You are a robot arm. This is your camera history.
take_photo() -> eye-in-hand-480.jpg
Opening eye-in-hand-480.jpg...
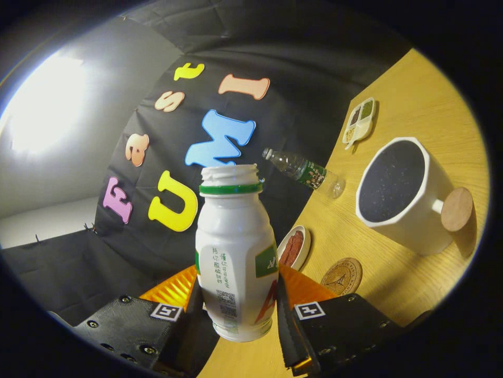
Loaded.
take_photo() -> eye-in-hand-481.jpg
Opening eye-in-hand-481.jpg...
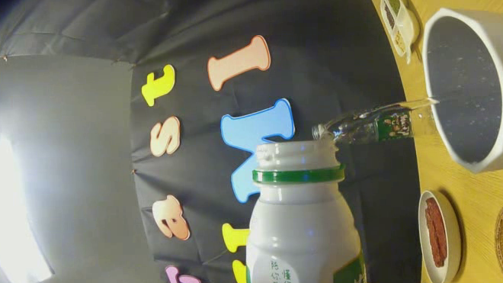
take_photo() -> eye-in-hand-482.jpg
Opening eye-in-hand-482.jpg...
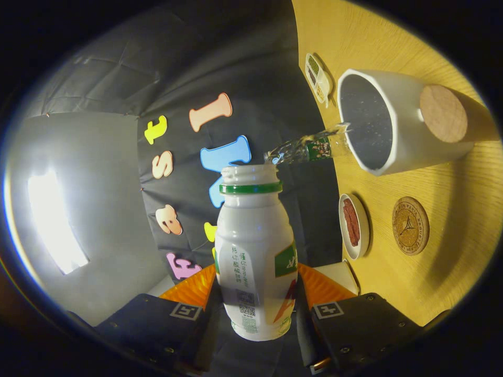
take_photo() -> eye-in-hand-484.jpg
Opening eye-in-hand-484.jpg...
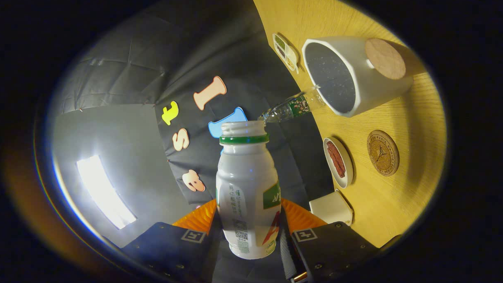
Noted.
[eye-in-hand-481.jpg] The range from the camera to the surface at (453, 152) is nine centimetres.
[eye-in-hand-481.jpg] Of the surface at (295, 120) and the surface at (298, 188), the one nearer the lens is the surface at (298, 188).
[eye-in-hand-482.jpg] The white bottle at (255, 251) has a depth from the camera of eight centimetres.
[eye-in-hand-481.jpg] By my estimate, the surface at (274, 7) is seventy-nine centimetres from the camera.
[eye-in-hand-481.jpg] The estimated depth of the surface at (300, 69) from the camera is seventy-six centimetres.
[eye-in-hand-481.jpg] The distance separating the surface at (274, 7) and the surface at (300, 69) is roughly thirty-two centimetres.
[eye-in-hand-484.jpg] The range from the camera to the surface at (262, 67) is sixty-seven centimetres.
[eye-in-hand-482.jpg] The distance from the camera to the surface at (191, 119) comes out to eighty-two centimetres.
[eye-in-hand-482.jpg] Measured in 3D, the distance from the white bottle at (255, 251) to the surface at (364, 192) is thirty-four centimetres.
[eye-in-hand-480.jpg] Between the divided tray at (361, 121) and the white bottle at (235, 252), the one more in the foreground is the white bottle.
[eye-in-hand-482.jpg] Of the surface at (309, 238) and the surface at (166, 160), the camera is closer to the surface at (309, 238).
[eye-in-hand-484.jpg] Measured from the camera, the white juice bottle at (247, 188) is eight centimetres away.
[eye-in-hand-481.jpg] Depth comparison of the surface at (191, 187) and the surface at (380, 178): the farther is the surface at (191, 187).
